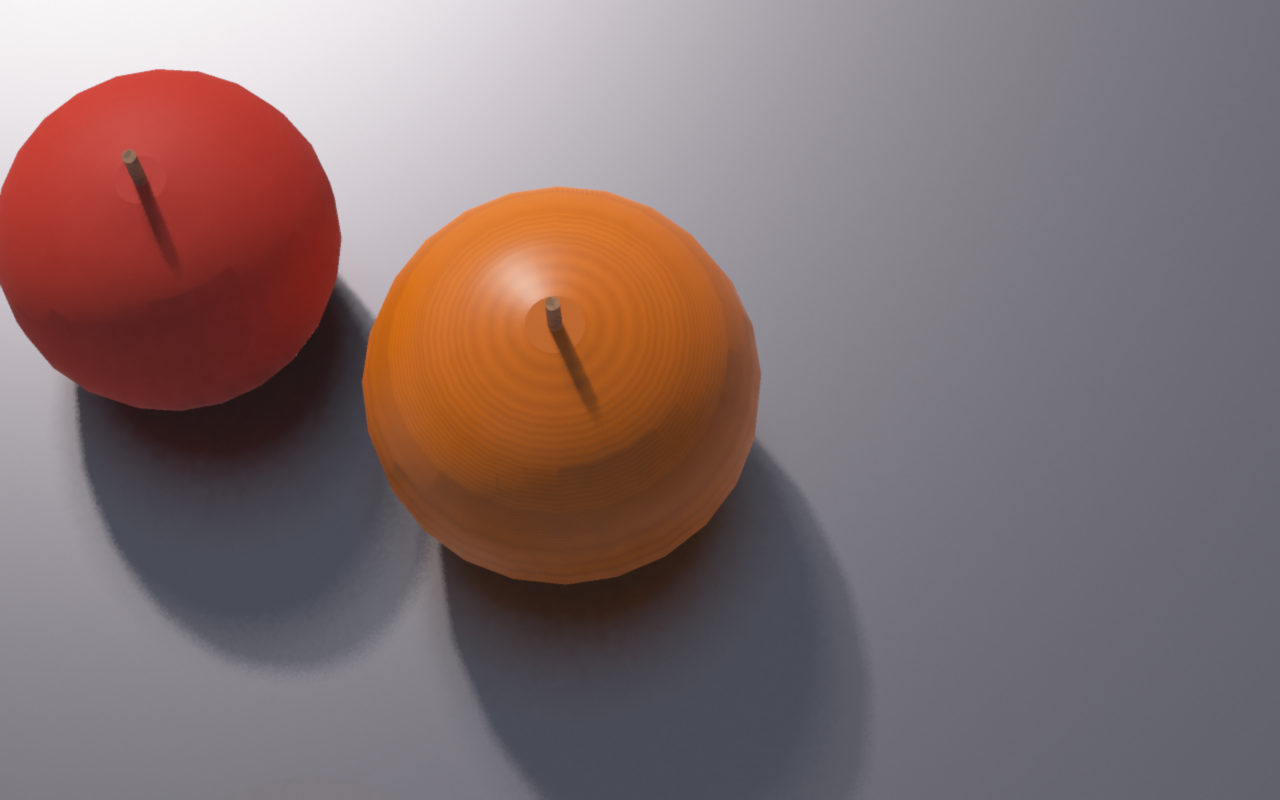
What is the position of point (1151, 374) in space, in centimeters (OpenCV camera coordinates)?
(9.8, -0.5, 51.4)

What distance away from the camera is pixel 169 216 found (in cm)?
46.6

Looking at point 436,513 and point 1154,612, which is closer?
point 436,513

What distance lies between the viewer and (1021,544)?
50.4 cm

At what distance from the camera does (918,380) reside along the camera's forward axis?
0.515m

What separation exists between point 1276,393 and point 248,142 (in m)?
0.199

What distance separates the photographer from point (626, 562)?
46.8cm

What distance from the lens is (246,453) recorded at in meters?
0.512

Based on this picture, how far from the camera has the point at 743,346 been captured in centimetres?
46.7

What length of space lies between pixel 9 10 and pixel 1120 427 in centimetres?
23.5

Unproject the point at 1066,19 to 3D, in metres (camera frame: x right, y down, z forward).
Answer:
(0.085, -0.076, 0.538)

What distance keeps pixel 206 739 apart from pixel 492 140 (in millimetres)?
129

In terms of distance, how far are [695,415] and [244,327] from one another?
83 millimetres

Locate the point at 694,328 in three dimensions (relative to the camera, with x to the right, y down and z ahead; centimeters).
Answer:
(0.9, -1.2, 45.7)

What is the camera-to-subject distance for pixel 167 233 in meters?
0.465

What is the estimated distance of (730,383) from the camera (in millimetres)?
462

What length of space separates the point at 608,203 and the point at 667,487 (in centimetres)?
5.1

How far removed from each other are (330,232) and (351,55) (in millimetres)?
62

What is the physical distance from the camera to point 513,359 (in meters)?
0.449

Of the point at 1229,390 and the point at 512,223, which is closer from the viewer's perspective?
the point at 512,223

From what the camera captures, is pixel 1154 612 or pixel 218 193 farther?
pixel 1154 612
